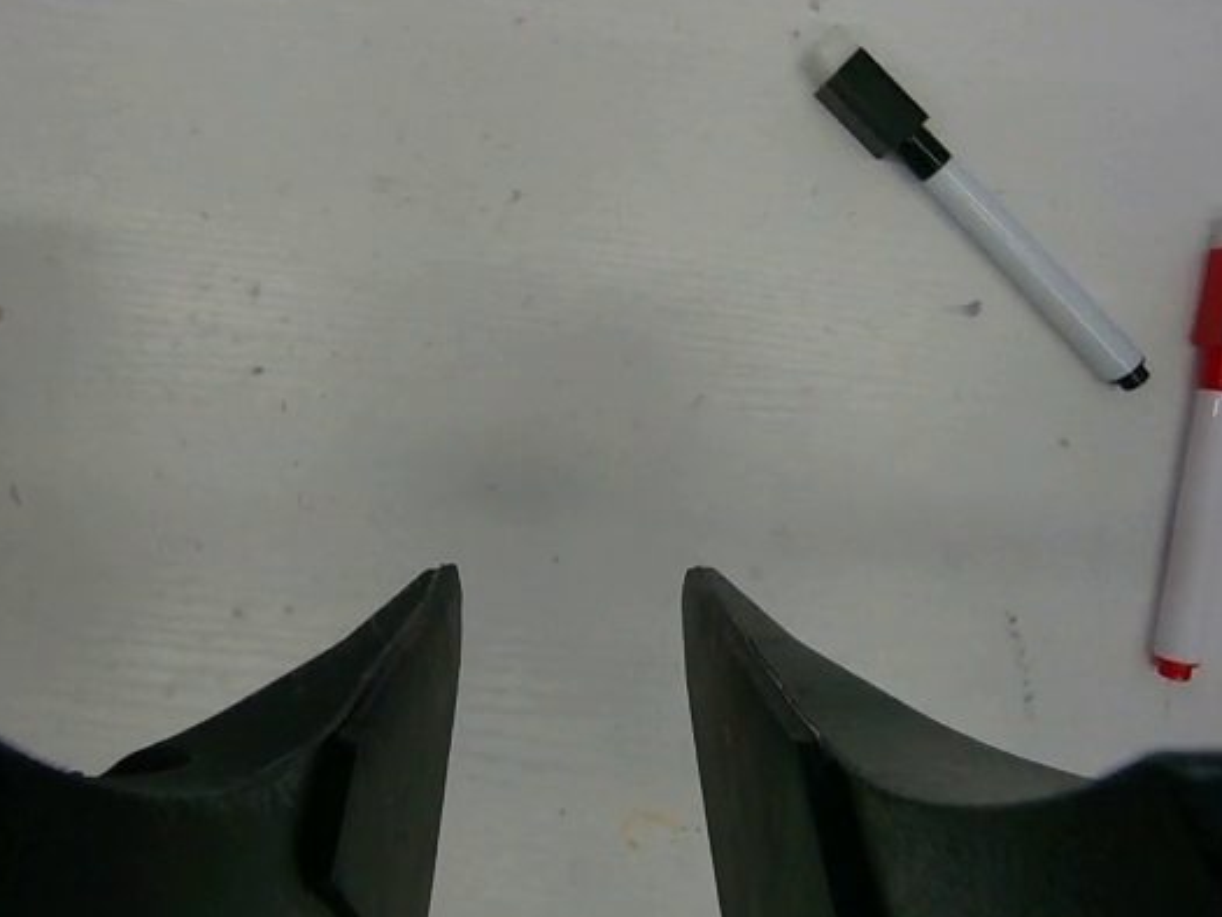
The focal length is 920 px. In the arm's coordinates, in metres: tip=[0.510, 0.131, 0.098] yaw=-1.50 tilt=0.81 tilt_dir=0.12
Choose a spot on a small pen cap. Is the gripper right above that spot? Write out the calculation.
Small pen cap: at (867, 101)
Spot straight below the gripper: (586, 479)
Gap right in the picture ≈ 0.065 m
Gap up in the picture ≈ 0.090 m
Picture right, in the arm's axes = (cos(yaw), sin(yaw)) = (cos(-1.50), sin(-1.50)) = (0.071, -0.997)
Picture up, in the arm's axes = (-sin(yaw), cos(yaw)) = (0.997, 0.071)
Move = gap right · picture right + gap up · picture up = 0.065 · (0.071, -0.997) + 0.090 · (0.997, 0.071) = (0.094, -0.058) m
New position = tip + move = (0.510, 0.131) + (0.094, -0.058) = (0.604, 0.073) m
Distance to move = √(0.094² + (-0.058)²) = 0.110 m
Lined up (within 0.02 m)? 0.110 ≥ 0.02, so no
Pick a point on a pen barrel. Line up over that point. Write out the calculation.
Pen barrel: at (960, 194)
Spot straight below the gripper: (586, 479)
Gap right in the picture ≈ 0.088 m
Gap up in the picture ≈ 0.070 m
Picture right, in the arm's axes = (cos(yaw), sin(yaw)) = (cos(-1.50), sin(-1.50)) = (0.071, -0.997)
Picture up, in the arm's axes = (-sin(yaw), cos(yaw)) = (0.997, 0.071)
Move = gap right · picture right + gap up · picture up = 0.088 · (0.071, -0.997) + 0.070 · (0.997, 0.071) = (0.076, -0.083) m
New position = tip + move = (0.510, 0.131) + (0.076, -0.083) = (0.586, 0.048) m
Distance to move = √(0.076² + (-0.083)²) = 0.113 m
Lined up to begin with (within 0.02 m)? 0.113 ≥ 0.02, so no
